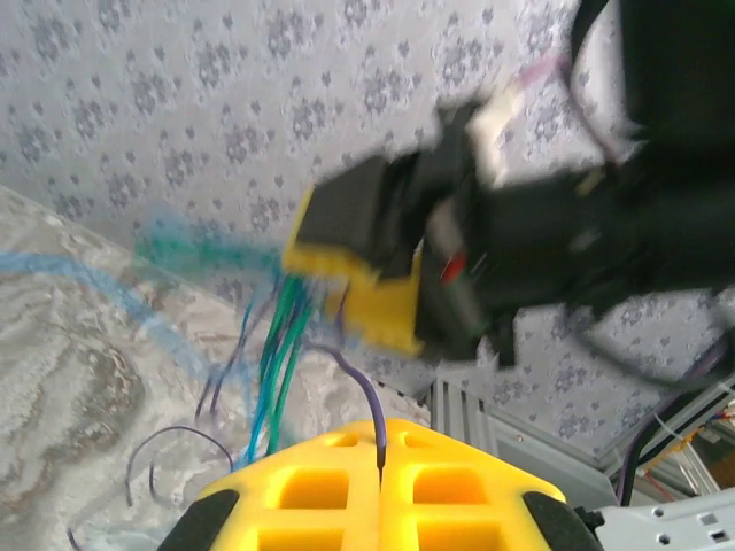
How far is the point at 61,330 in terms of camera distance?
0.401 m

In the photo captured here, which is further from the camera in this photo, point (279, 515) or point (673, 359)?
point (673, 359)

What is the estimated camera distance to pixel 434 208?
6.59 inches

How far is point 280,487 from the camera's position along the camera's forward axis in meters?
0.068

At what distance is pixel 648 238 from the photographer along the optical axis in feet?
0.486

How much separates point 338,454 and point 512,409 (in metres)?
0.630

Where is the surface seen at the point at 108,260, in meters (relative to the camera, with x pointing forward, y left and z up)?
(0.498, 0.295, 0.018)

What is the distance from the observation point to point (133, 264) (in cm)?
51.2

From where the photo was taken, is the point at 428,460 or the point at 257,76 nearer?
the point at 428,460

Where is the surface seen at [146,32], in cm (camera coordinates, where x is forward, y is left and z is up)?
(47.8, 24.3, 26.1)

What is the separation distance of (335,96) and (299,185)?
0.110 meters

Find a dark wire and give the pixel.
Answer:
[371, 401]

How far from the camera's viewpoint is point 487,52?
453 mm

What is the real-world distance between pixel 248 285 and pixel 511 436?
41.1 cm

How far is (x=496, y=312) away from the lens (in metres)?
0.180

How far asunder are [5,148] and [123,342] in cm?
33.9

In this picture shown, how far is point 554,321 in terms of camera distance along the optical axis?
1.900 ft

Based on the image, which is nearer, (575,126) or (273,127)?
(575,126)
